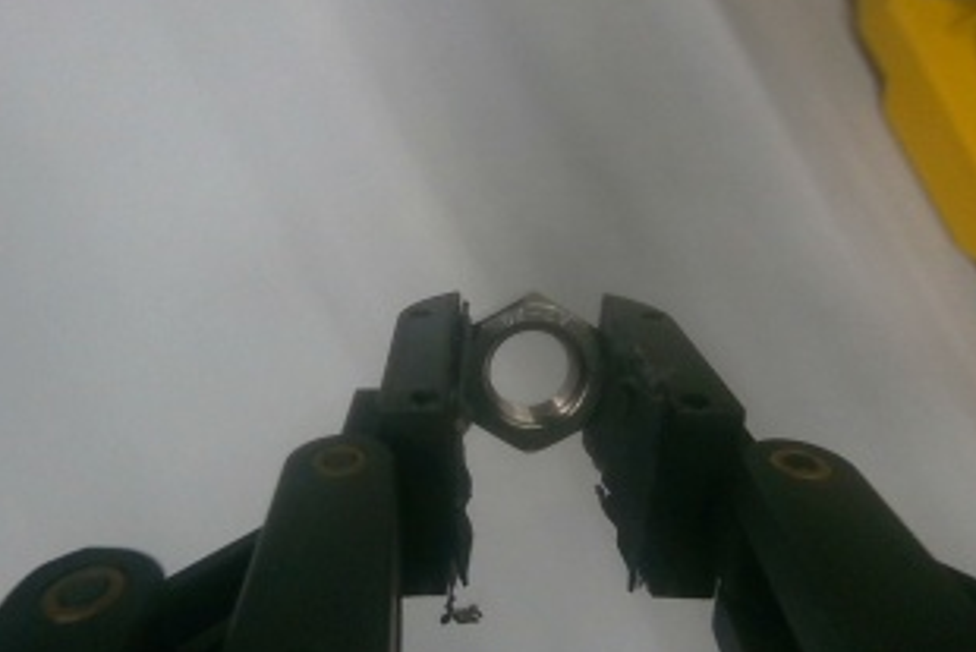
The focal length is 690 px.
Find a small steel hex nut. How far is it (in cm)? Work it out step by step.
Pixel: (539, 423)
Edges: (494, 434), (566, 312)
Apparent size = sqrt((566 - 494)**2 + (434 - 312)**2) = 142 px
Real size ~ 1.9 cm
Distance from the camera = focal length * real size / apparent size = 690 * 1.9 / 142 = 9.2 cm
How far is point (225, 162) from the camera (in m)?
0.199
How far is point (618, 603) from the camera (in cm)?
20.5
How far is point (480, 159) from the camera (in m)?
0.202
